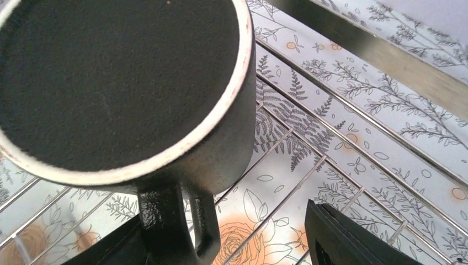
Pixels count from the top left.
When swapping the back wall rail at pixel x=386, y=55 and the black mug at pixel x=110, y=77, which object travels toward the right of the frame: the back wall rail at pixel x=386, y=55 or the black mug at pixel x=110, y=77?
The black mug
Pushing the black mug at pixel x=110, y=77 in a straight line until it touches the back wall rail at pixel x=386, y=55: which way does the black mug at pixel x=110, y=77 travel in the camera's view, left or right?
Right
